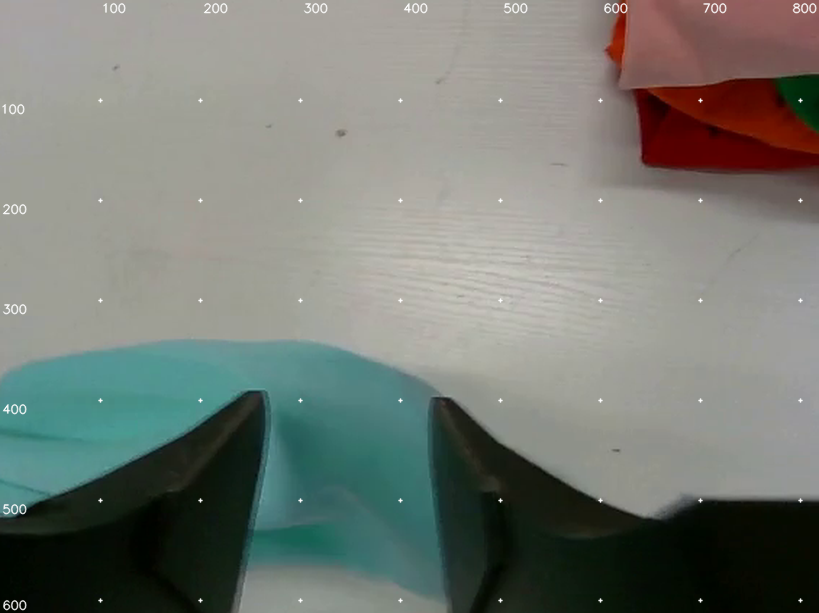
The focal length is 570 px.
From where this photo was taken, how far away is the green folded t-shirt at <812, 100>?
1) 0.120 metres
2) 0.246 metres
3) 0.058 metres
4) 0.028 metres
2
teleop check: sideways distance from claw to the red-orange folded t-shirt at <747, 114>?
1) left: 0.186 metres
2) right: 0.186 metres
2
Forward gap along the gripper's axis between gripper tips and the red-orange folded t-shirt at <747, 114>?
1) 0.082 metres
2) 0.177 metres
2
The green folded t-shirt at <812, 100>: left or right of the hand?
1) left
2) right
2
